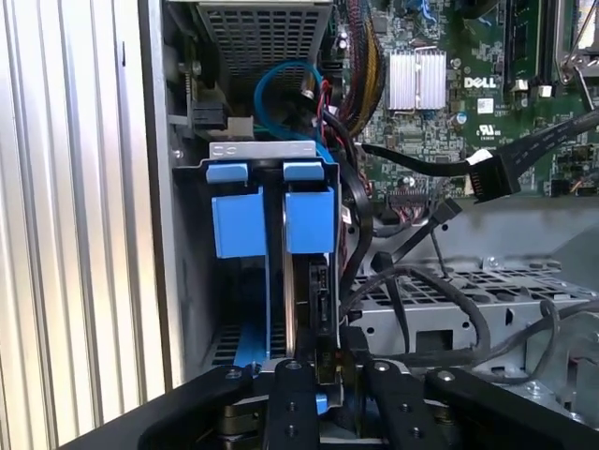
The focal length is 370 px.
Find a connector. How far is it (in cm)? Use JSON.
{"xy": [493, 182], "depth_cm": 12.5}
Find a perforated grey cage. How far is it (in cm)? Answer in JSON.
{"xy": [256, 35], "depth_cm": 16.4}
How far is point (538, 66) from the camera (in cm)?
26.8
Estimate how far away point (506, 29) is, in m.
0.285
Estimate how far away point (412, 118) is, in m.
0.291
